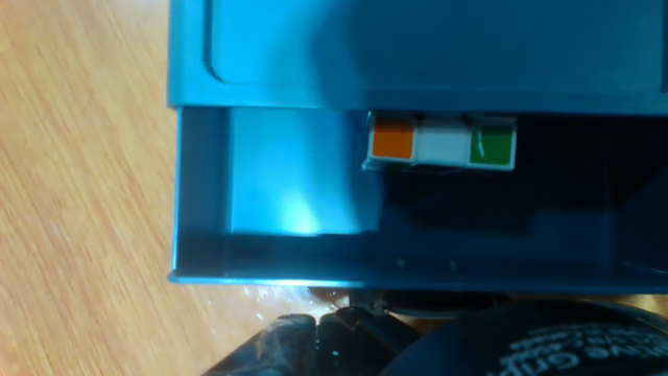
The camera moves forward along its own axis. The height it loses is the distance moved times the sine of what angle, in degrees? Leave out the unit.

88

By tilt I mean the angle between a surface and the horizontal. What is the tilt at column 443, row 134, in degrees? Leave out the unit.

1

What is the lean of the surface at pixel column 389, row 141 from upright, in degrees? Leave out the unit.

89

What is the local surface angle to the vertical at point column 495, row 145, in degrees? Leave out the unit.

88

